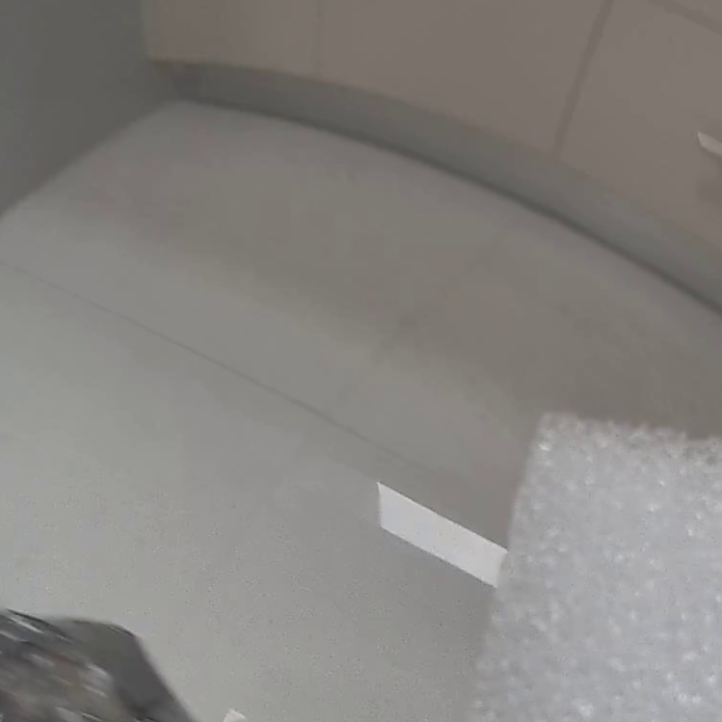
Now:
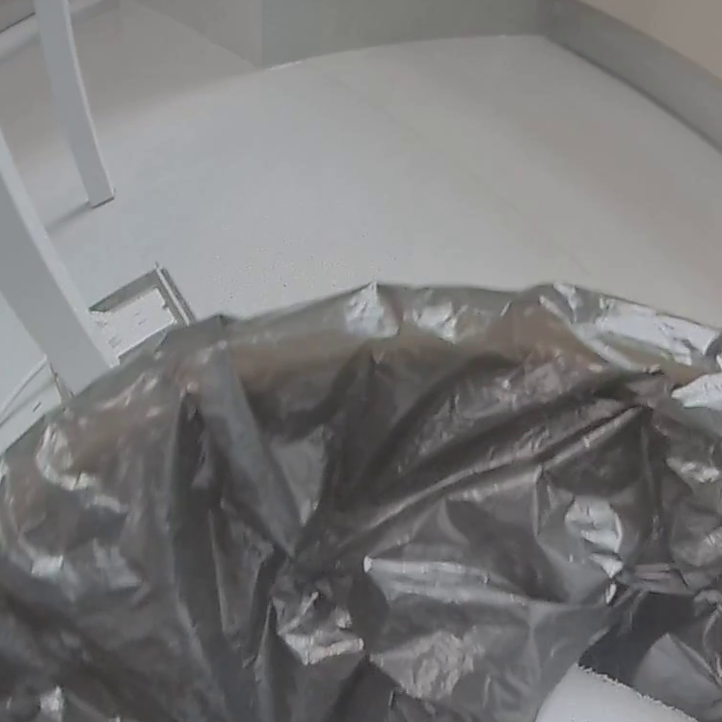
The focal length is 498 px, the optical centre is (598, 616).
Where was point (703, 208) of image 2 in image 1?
[315, 215]
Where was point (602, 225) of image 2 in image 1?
[204, 293]
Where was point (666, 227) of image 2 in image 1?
[270, 258]
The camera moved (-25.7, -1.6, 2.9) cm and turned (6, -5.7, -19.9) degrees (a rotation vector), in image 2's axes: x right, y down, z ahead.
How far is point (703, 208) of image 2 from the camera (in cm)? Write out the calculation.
Same point in image 1: (315, 215)
Lens distortion: too large to triangulate
Depth by eye ≈ 52.0 cm
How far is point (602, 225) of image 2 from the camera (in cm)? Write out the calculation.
Same point in image 1: (204, 293)
Lens distortion: too large to triangulate
Depth by eye ≈ 44.6 cm
